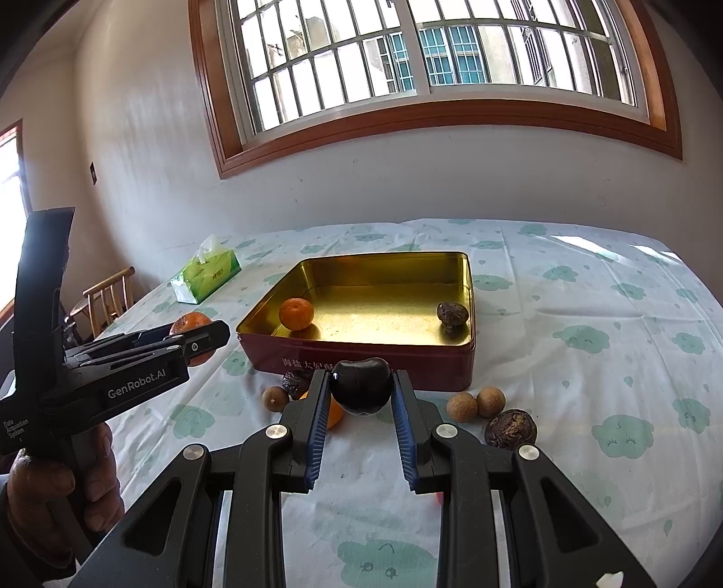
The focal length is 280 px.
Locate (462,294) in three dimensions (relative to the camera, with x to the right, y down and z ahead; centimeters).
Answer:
(12.9, -1.8, 33.4)

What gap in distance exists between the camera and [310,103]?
0.83m

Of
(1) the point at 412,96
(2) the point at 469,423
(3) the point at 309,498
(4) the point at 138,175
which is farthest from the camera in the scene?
(4) the point at 138,175

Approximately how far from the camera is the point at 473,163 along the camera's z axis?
0.57 meters

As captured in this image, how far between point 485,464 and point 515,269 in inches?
14.67

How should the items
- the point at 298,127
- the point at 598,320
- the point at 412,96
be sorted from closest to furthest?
the point at 598,320, the point at 412,96, the point at 298,127

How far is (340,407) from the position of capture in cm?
20.8

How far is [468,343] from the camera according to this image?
0.640 ft

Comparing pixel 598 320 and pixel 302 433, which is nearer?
pixel 302 433

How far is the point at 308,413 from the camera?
8.9 centimetres

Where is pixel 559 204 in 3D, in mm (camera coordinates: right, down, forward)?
(497, -260, 529)

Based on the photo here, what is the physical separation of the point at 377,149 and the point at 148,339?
689mm

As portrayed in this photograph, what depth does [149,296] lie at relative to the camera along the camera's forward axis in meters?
0.59

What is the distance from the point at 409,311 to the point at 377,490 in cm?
21.2

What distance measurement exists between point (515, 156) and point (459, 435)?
69.0 centimetres

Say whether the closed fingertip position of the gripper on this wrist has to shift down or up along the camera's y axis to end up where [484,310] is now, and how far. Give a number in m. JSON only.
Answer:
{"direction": "up", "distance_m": 0.034}

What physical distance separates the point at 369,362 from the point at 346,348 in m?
0.11

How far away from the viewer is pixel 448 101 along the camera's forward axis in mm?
502

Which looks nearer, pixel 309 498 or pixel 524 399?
pixel 309 498

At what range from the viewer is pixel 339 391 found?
112mm

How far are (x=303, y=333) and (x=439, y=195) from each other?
21.04 inches

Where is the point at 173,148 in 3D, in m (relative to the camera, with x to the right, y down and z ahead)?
(-0.848, -0.727, 0.894)

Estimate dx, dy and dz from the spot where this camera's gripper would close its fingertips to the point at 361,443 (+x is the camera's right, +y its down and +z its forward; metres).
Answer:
(0.000, 0.067, 0.067)

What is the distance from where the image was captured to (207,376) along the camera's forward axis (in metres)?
0.29

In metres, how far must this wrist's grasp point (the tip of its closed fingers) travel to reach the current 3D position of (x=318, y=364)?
0.13

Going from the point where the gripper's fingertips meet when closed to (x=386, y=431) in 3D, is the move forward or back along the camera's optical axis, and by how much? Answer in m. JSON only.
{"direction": "forward", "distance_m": 0.072}
